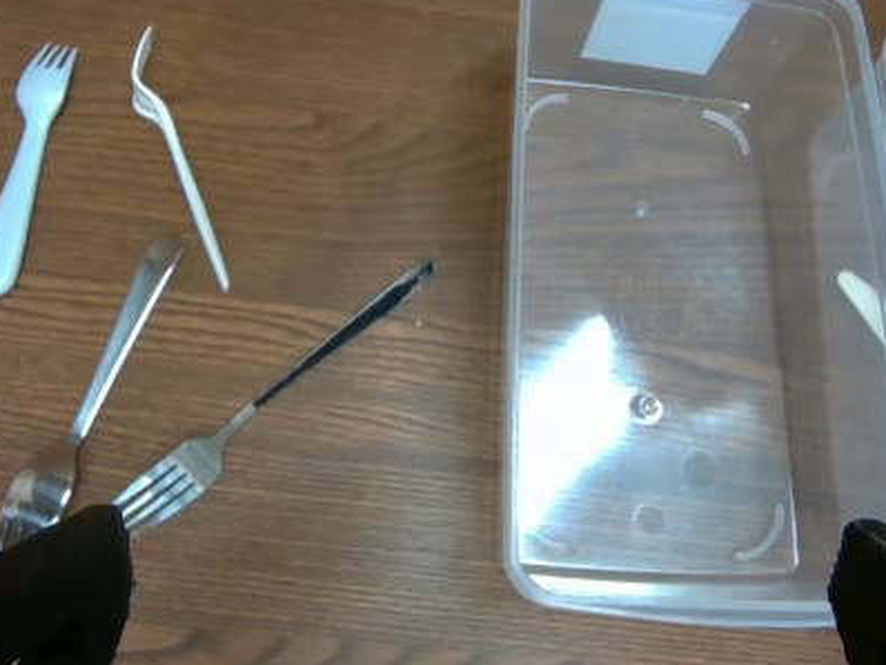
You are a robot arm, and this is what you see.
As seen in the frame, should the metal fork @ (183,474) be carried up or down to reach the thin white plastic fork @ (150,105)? Up
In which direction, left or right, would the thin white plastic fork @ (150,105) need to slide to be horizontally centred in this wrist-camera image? Right
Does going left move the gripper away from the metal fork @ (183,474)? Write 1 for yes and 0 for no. 0
